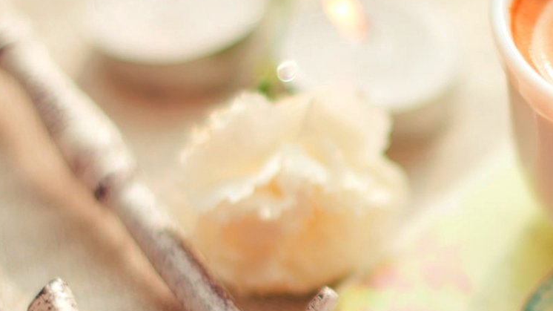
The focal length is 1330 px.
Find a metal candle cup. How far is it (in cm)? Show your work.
Location: (376, 56)
Endpoints: (291, 24), (454, 82)
Span in the image = √((454 - 291)² + (82 - 24)²) = 173 px
Actual span ≈ 4.1 cm
Depth = focal length × actual span / span in the image = 1330 × 4.1 / 173 = 31.5 cm
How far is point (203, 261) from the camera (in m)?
0.272
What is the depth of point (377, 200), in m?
0.265
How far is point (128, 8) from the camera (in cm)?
33.2
